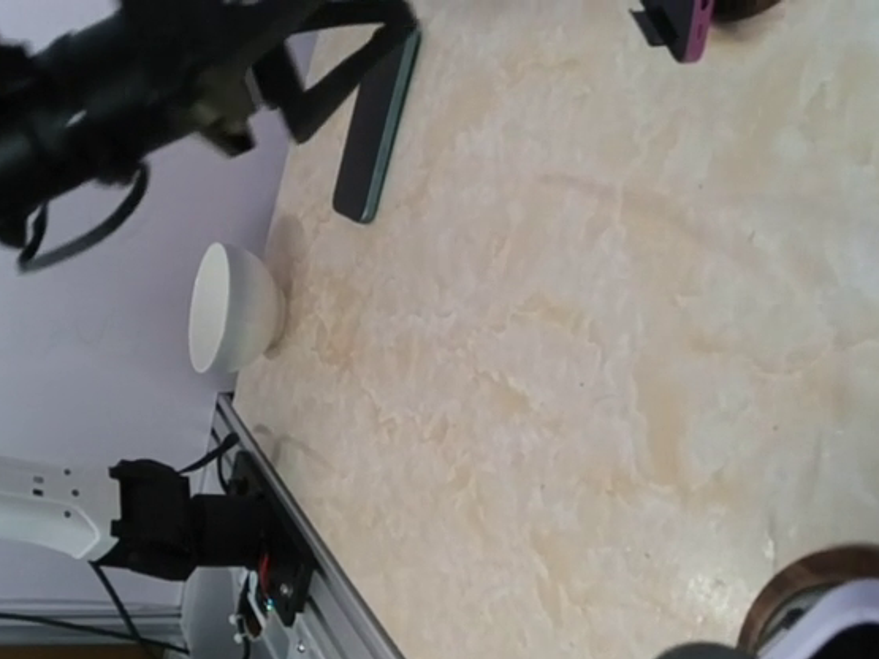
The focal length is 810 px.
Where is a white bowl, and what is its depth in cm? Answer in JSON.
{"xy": [238, 304], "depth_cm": 65.8}
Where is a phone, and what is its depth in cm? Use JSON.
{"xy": [382, 91], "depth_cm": 57.1}
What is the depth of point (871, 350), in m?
0.253
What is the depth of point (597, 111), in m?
0.384
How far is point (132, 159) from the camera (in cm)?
29.4
